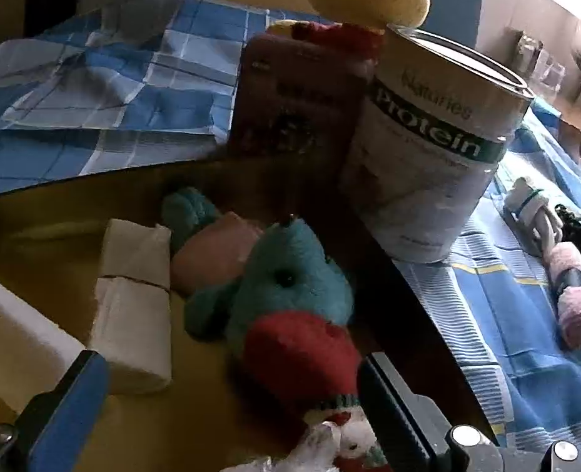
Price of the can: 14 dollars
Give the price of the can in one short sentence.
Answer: The can costs 14 dollars.
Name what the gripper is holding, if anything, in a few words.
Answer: Nothing clearly held
How far away does the protein tin @ (429, 164) sit from the point where this was shot, in inches?
Answer: 10 inches
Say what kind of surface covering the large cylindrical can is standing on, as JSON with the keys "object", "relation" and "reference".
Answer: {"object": "large cylindrical can", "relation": "on", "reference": "blue patterned cloth"}
How far is the teal plush toy @ (284, 289) from me, looking through this camera, in inches?
Answer: 7 inches
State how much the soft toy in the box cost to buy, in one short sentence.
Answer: I can't tell what the soft toy cost from this photo.
